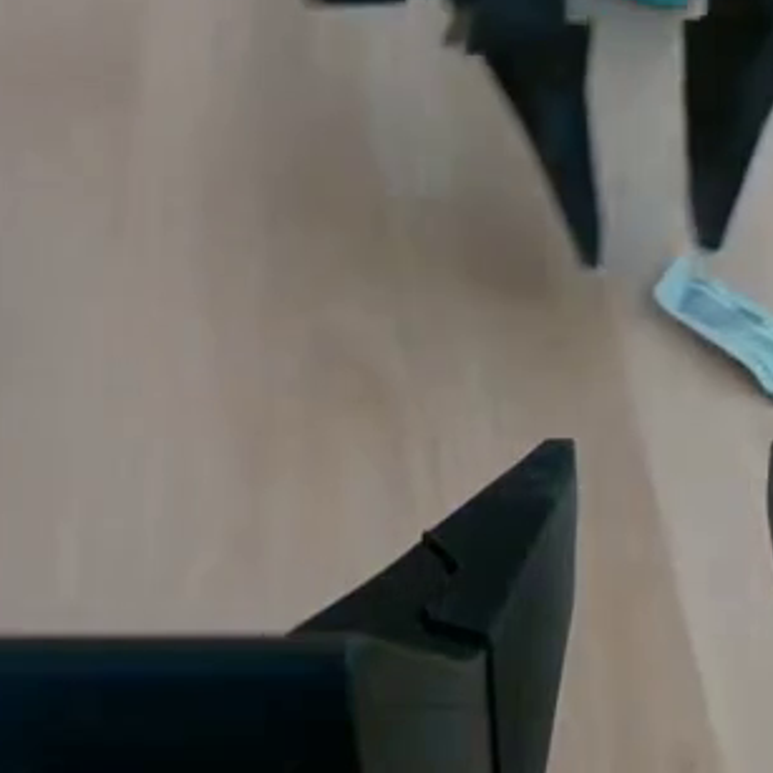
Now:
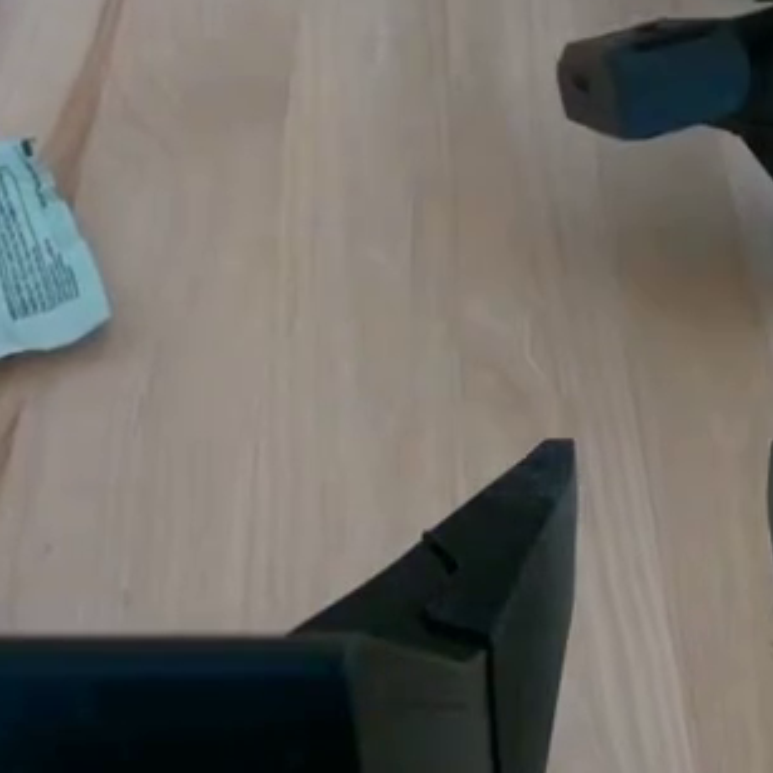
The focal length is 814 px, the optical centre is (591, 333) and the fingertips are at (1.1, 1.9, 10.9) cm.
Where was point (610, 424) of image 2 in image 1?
[470, 424]
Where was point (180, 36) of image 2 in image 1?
[11, 13]
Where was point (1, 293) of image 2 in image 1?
out of view
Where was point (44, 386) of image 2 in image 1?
out of view
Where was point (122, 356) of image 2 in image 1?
out of view
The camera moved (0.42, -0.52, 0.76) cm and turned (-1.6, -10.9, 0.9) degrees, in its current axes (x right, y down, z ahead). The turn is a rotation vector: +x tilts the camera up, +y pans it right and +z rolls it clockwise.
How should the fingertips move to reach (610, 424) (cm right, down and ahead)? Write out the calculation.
Match in image 1: (470, 424)
Lens distortion: small
Corrected for the turn = (470, 424) rotated by (1.6, 10.9, -0.9) degrees = (627, 401)
Disparity in y = 401 - 424 = -23 px
Pixels from centre = 401 - 333 = 68 px
Depth = (focal length × move down - pixels from centre × move ahead) / disparity = (814 × (-0.52) - 68 × 0.76) / (-23) = (-423.28 - 51.68) / (-23) = -474.96 / (-23) = 20.7 cm
Right of the camera = (x - centre x) × depth / focal length = (610 - 591) × 20.7 / 814 = 0.5 cm
Down from the camera = (y - centre y) × depth / focal length = (424 - 333) × 20.7 / 814 = 2.3 cm
From the fingertips = (right, down, depth) - fingertips = (0.5, 2.3, 20.7) - (1.1, 1.9, 10.9) = (-0.6, 0.4, 9.8) cm
Is that point where the fingertips would close? no
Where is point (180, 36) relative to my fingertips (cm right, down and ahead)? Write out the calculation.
Match in image 1: (11, 13)
Lens distortion: small, but the point shifts too little to triangulate reliably
Depth by eye ≈ 23.1 cm
Right of the camera ≈ -11.8 cm
Down from the camera ≈ -8.5 cm
From the fingertips = (right, down, depth) - fingertips = (-11.8, -8.5, 23.1) - (1.1, 1.9, 10.9) = (-12.9, -10.4, 12.2) cm
Is that point where the fingertips would close? no
